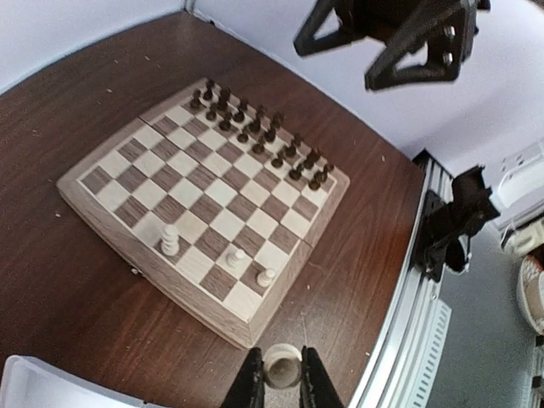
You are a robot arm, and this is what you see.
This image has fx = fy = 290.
[request] Range to the spot at (404, 208)? I need it in centimeters.
[reply] Its depth is about 48.0 centimeters.
[request] So how far is the spot at (460, 201) from the spot at (76, 364)? I need it in centimeters.
[reply] Looks like 53.4 centimeters.
[request] What's the camera depth reading for the spot at (76, 364)? I need it in centimeters.
[reply] That's 20.9 centimeters.
[request] Between the spot at (422, 289) and the spot at (289, 264), how far is it? I need it in centimeters.
[reply] Close to 24.0 centimeters.
